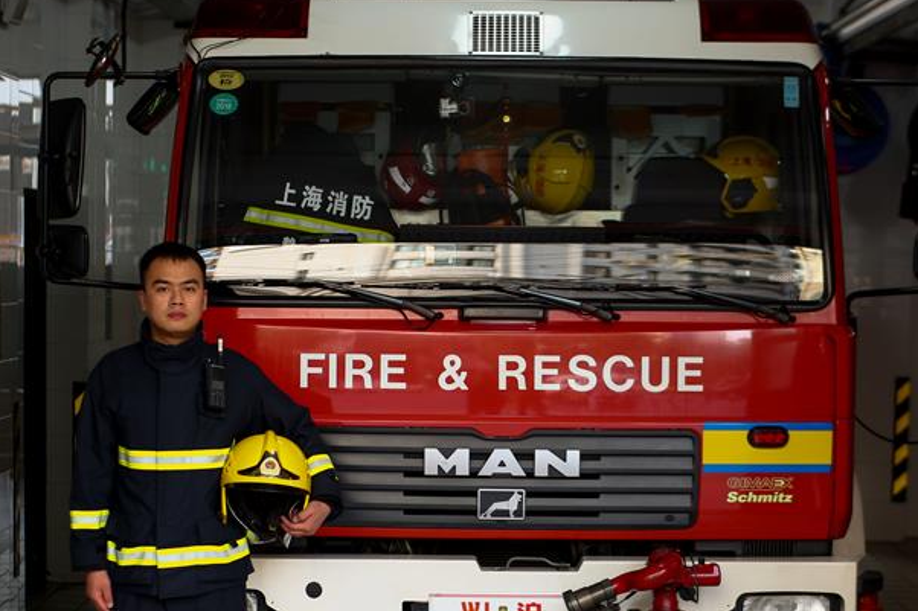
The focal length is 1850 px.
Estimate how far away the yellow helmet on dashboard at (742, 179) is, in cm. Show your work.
Opposite edges: (742, 135), (742, 214)
Physical span ≈ 25.0 cm
Span in the image = 214 − 135 = 79 px
Distance = focal length × physical span ÷ span in the image = 1850 × 25.0 ÷ 79 = 585.4 cm
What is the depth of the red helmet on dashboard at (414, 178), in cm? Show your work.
Opposite edges: (410, 149), (410, 211)
Physical span ≈ 19.5 cm
Span in the image = 211 − 149 = 62 px
Distance = focal length × physical span ÷ span in the image = 1850 × 19.5 ÷ 62 = 581.9 cm
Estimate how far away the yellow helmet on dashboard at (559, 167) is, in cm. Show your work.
Opposite edges: (555, 130), (555, 215)
Physical span ≈ 26.8 cm
Span in the image = 215 − 130 = 85 px
Distance = focal length × physical span ÷ span in the image = 1850 × 26.8 ÷ 85 = 583.3 cm
